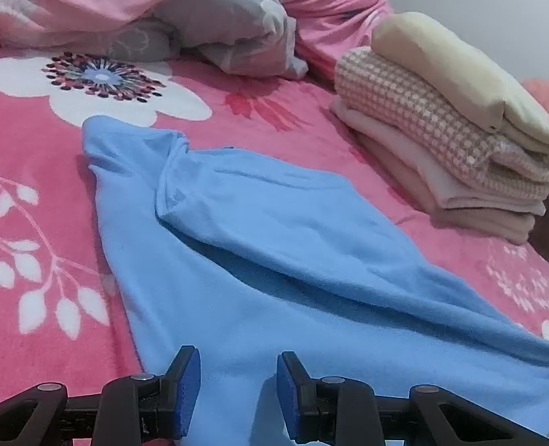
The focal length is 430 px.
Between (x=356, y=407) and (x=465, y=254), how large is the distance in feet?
1.364

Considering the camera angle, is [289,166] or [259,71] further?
[259,71]

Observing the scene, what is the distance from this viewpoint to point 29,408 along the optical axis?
79 mm

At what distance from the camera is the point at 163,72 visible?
0.517 meters

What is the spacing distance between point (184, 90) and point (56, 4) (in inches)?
7.44

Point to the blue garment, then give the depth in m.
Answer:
(265,251), 0.214 m

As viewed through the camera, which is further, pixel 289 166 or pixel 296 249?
pixel 289 166

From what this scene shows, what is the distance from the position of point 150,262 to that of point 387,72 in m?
0.473

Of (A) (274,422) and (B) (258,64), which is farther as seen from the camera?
(B) (258,64)

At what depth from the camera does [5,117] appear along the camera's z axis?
29.3 cm

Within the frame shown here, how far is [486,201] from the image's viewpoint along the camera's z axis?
0.509m

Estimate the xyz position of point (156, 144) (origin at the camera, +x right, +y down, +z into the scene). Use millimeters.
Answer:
(-74, -51, 262)

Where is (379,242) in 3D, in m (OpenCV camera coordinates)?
(0.073, 0.013, 0.294)

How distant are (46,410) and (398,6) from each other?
86.49 inches

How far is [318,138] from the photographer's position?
563 mm

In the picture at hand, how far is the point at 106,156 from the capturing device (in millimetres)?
245

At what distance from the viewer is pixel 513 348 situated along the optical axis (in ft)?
0.666

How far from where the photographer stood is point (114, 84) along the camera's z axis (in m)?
0.427
